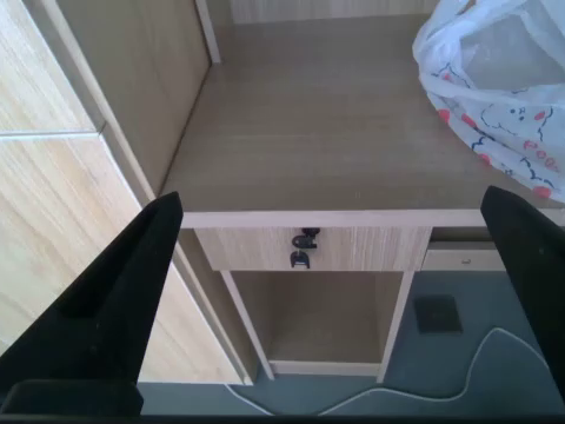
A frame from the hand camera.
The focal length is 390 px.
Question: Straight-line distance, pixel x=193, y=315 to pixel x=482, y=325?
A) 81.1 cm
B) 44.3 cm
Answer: A

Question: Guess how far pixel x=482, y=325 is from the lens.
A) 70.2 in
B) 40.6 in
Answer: B

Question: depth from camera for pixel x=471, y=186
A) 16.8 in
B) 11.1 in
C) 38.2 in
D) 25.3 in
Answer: A

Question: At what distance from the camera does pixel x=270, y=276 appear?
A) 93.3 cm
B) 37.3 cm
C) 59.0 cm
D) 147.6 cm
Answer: A

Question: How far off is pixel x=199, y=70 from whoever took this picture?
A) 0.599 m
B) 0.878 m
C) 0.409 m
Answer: A

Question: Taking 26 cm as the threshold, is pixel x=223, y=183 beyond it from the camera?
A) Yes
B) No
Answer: A

